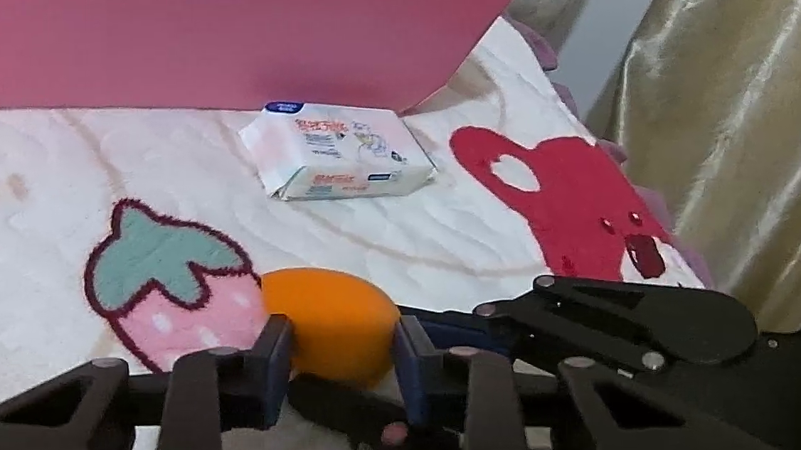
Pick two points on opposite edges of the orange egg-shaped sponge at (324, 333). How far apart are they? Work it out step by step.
True span: about 3.2 cm
Opposite edges: (317, 374), (335, 271)
Apparent span = sqrt((335 - 317)^2 + (374 - 271)^2) = 105 px
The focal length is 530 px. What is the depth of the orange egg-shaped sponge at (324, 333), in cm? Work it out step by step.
Distance from the camera = focal length * true span / apparent span = 530 * 3.2 / 105 = 16.2 cm
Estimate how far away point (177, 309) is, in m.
0.172
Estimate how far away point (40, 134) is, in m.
0.188
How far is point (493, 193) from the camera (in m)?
0.294
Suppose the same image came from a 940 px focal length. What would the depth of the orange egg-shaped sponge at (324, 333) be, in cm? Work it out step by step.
Distance from the camera = focal length * true span / apparent span = 940 * 3.2 / 105 = 28.6 cm
